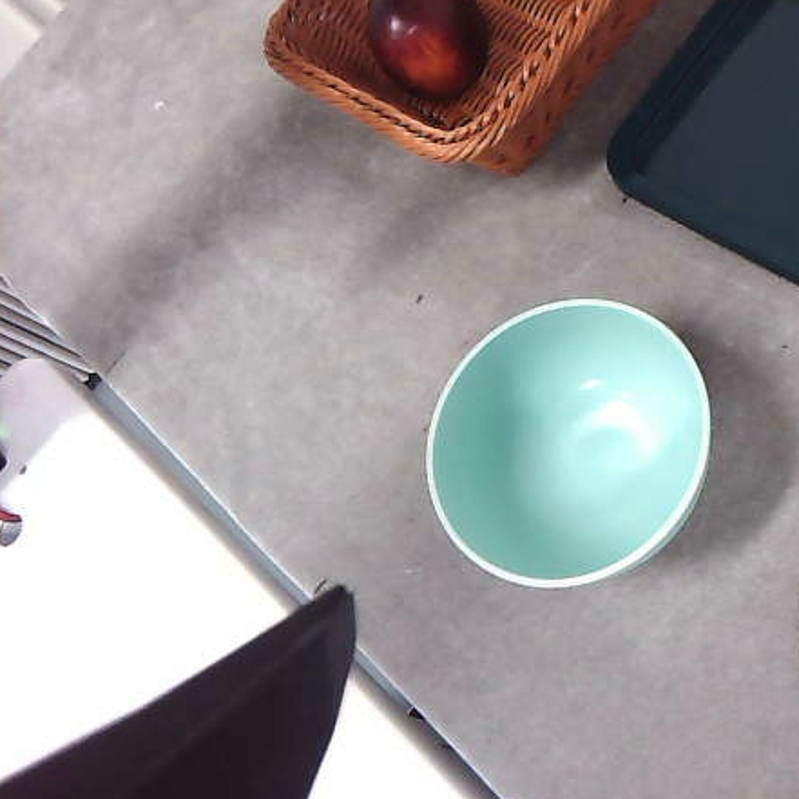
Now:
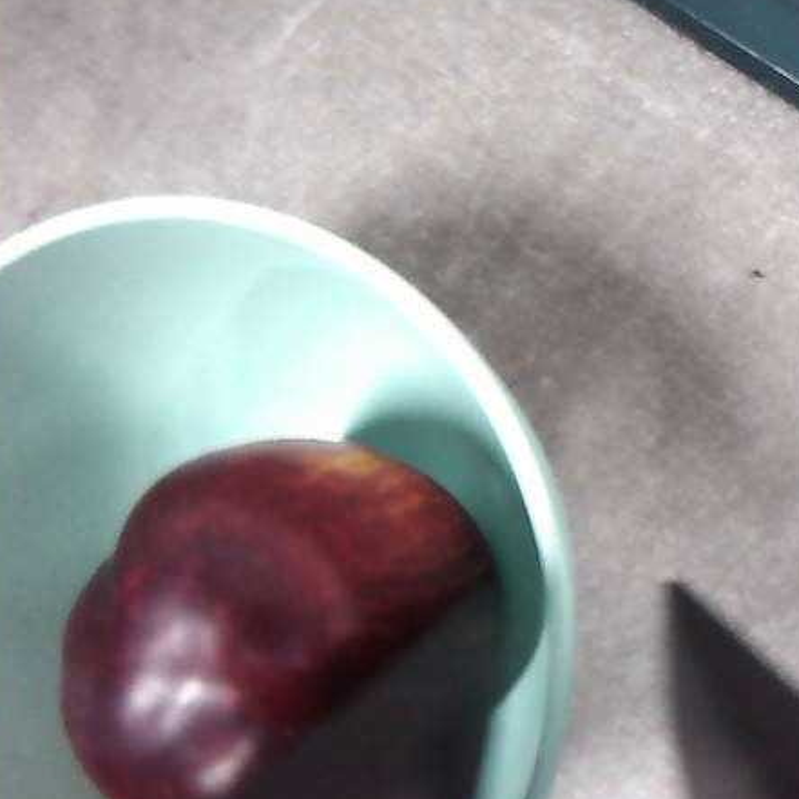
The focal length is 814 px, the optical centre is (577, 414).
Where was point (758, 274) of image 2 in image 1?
[785, 346]
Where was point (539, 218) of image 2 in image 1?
[691, 330]
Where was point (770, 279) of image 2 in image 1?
[790, 348]
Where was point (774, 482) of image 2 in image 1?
[795, 427]
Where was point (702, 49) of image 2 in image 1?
[759, 266]
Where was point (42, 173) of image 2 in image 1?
[472, 325]
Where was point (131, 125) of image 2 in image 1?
[514, 305]
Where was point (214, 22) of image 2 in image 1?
[555, 265]
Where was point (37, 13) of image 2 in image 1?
[474, 263]
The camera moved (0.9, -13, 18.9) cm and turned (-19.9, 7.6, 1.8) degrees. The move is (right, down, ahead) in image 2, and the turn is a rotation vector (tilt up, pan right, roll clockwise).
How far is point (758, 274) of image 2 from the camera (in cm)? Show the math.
In image 1: (785, 346)
Lens distortion: small
Without the rotation = (785, 346) rotated by (19.9, -7.6, -1.8) degrees = (679, 40)
Disparity in y = 40 − 274 = -234 px
Pixels from centre = 40 − 414 = -374 px
Depth = (focal length × move down − pixels from centre × move ahead) ÷ disparity = (814 × (-13) − (-374) × 18.9) ÷ (-234) = (-10582 − (-7068.6)) ÷ (-234) = -3513.4 ÷ (-234) = 15.0 cm
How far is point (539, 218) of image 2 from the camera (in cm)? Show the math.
In image 1: (691, 330)
Lens distortion: small
Without the rotation = (691, 330) rotated by (19.9, -7.6, -1.8) degrees = (580, 21)
Disparity in y = 21 − 218 = -197 px
Pixels from centre = 21 − 414 = -393 px
Depth = (focal length × move down − pixels from centre × move ahead) ÷ disparity = (814 × (-13) − (-393) × 18.9) ÷ (-197) = (-10582 − (-7427.7)) ÷ (-197) = -3154.3 ÷ (-197) = 16.0 cm
